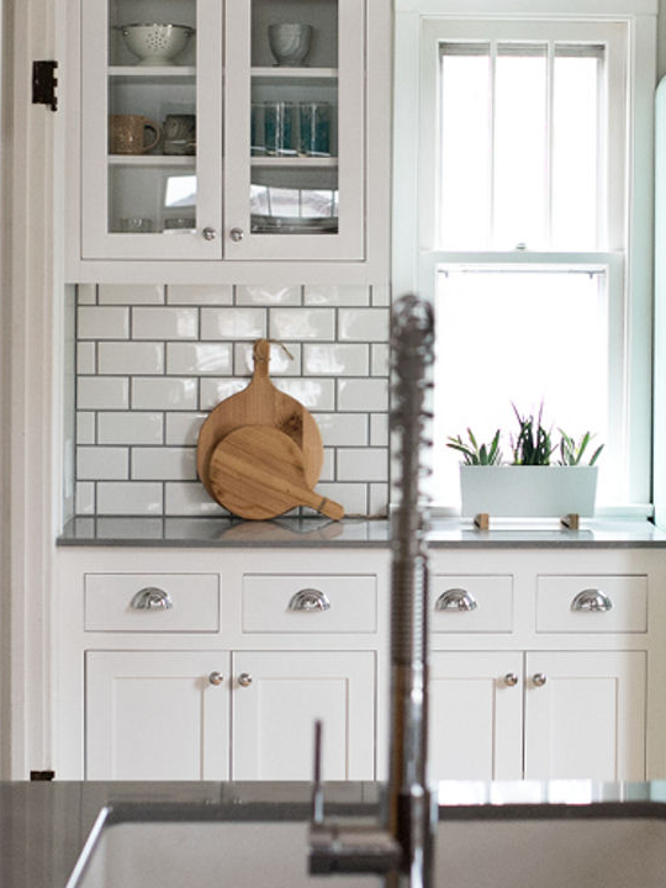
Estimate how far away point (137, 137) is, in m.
3.744
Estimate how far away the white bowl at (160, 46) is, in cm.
373.6
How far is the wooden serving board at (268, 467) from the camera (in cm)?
400.0
